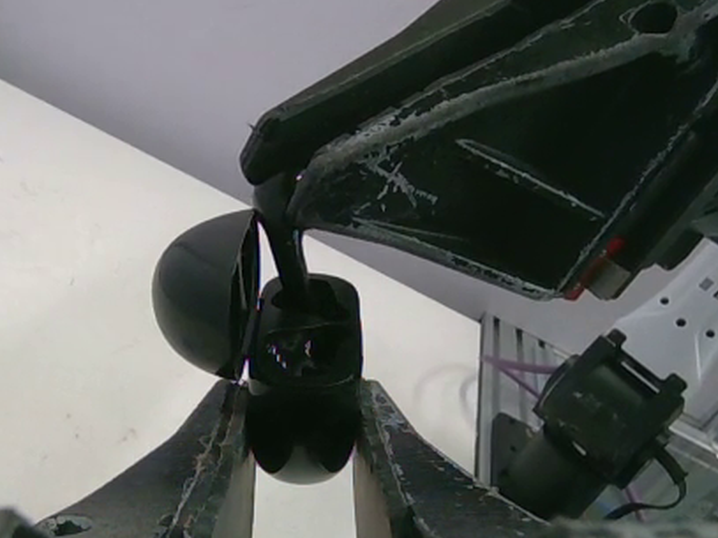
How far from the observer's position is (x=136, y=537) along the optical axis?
0.212 feet

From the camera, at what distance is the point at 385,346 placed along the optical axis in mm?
650

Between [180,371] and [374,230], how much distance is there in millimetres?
378

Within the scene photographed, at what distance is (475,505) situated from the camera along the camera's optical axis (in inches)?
3.19

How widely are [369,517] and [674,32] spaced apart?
0.358 feet

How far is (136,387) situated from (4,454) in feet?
0.346

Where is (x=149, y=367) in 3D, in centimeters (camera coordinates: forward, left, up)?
(47.3, 14.8, -6.9)

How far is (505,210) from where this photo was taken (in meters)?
0.158

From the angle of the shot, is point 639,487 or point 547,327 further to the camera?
point 547,327

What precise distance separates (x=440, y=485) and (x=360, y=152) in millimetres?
65

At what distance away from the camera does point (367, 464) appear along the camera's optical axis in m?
0.104

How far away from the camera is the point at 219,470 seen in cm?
9.1

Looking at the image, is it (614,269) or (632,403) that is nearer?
(614,269)

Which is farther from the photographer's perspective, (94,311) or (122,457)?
(94,311)

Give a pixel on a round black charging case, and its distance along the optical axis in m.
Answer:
(304, 450), 0.124 m

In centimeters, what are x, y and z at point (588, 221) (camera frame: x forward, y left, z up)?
(16.7, -5.3, 1.1)

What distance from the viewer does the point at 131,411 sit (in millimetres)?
431

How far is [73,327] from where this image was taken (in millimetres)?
473
